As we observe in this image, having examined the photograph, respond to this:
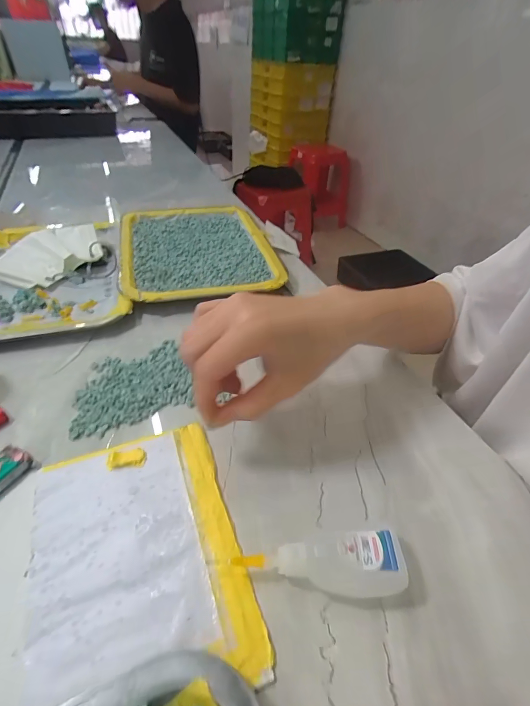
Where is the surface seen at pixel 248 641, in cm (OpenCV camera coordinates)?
(-0.8, 14.0, 17.3)

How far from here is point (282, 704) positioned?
0.519 ft

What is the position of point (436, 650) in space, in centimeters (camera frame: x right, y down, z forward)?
(8.4, 14.7, 17.6)

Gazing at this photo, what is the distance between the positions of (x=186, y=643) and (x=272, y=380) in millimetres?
137

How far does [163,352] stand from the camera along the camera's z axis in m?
0.334

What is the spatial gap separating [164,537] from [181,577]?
0.024 m

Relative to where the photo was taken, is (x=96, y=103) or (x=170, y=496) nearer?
(x=170, y=496)

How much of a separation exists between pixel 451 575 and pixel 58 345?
358mm

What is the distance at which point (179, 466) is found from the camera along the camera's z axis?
241 mm

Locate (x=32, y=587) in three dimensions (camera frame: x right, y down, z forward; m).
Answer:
(-0.122, 0.123, 0.187)

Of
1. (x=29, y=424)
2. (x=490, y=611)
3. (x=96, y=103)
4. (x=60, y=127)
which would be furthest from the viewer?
(x=96, y=103)

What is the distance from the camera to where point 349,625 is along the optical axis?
18.2 cm

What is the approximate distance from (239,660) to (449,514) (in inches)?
5.86

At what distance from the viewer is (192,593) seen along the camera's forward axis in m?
0.187

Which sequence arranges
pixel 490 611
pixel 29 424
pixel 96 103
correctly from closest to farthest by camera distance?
pixel 490 611
pixel 29 424
pixel 96 103

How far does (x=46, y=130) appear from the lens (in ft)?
3.566

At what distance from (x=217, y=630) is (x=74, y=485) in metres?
0.124

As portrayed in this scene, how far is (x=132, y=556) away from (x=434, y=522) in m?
0.181

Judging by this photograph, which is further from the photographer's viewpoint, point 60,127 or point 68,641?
point 60,127

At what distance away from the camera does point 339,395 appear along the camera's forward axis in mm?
302

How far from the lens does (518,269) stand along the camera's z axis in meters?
0.256

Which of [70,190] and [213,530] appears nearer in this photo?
[213,530]

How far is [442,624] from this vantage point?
0.604ft
